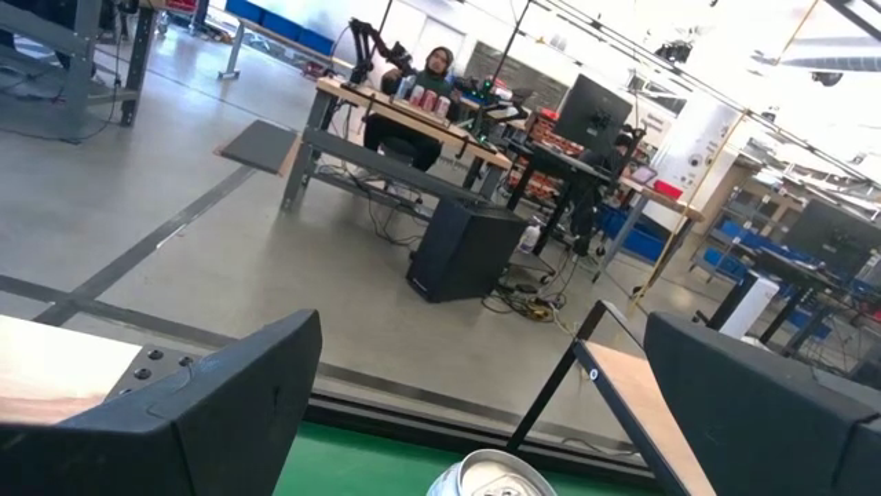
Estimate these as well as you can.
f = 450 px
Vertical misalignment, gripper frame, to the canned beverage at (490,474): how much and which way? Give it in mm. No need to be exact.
down by 237
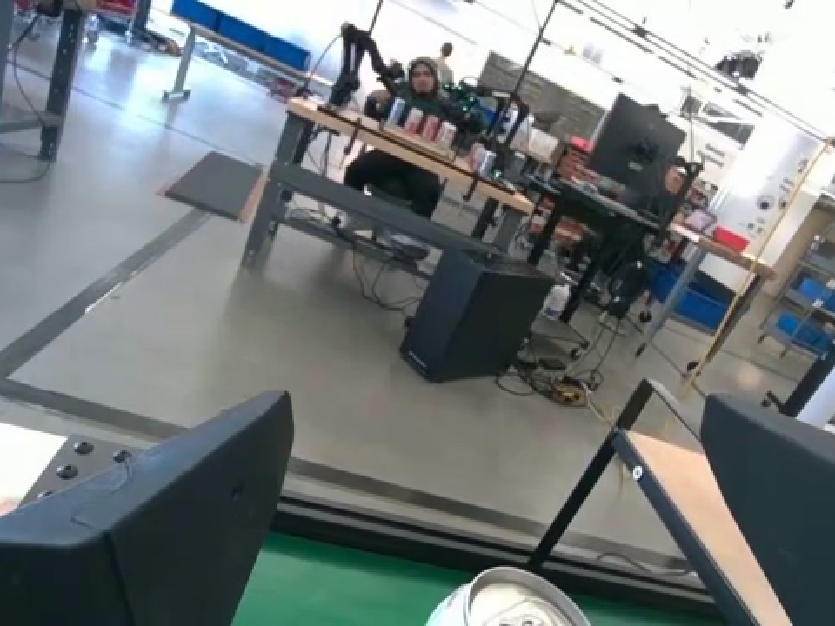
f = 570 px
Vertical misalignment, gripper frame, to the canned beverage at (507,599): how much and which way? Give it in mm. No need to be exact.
down by 237
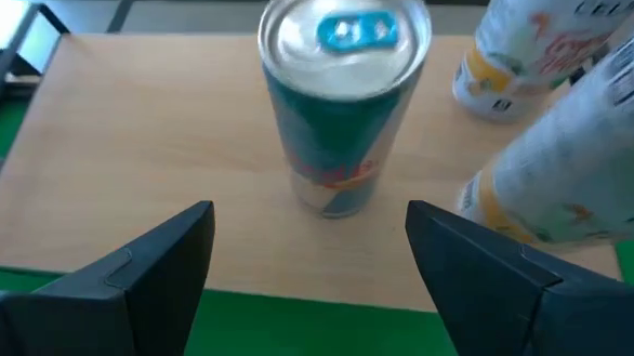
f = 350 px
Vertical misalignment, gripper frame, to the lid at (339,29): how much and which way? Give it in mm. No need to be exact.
up by 56
